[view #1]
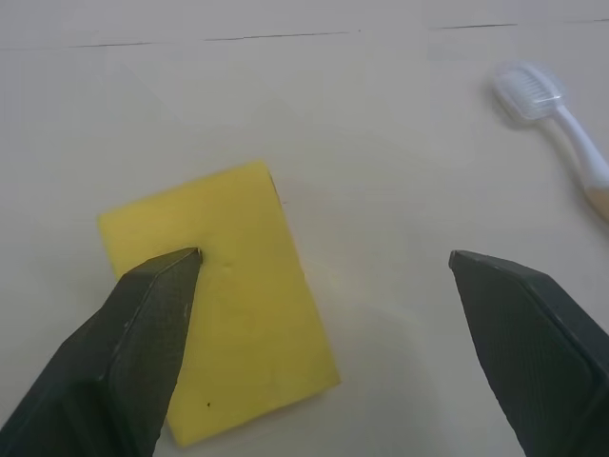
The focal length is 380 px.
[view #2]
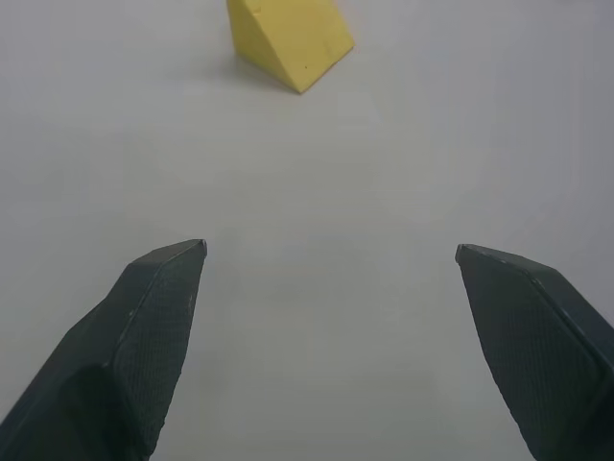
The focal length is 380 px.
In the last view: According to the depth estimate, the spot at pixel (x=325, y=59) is 202 mm from the camera.
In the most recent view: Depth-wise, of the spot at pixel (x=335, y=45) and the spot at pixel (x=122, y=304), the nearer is the spot at pixel (x=122, y=304).
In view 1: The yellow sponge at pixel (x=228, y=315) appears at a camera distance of 101 mm.
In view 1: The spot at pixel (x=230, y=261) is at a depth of 105 mm.
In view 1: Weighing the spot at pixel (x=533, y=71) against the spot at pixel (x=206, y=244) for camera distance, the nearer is the spot at pixel (x=206, y=244).
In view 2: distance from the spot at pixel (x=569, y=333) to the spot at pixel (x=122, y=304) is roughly 74 mm
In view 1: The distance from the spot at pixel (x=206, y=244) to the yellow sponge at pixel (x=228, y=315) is 21 mm.
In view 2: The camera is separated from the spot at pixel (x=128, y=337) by 59 mm.
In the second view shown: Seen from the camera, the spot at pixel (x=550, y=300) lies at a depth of 65 mm.
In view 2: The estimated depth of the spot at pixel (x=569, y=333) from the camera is 60 mm.
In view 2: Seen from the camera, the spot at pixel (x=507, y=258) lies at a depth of 82 mm.
